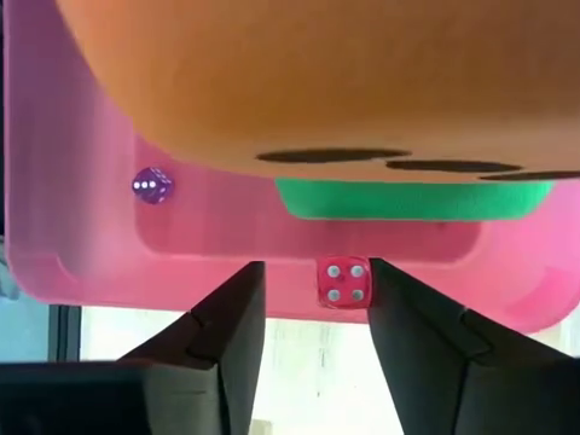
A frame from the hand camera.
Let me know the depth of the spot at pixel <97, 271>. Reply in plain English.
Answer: The spot at pixel <97, 271> sits about 19.1cm away.
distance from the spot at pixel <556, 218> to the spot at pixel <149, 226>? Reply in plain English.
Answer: Roughly 18.4cm.
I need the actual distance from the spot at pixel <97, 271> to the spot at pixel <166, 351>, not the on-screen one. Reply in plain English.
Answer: Just about 15.1cm.
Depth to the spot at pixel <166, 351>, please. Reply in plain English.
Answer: I'd say 6.0cm.
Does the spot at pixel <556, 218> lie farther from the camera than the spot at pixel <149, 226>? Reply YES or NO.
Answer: NO
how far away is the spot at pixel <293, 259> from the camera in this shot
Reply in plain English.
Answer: Its depth is about 18.4cm.
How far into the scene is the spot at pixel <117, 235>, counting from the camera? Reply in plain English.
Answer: 19.7cm or so.
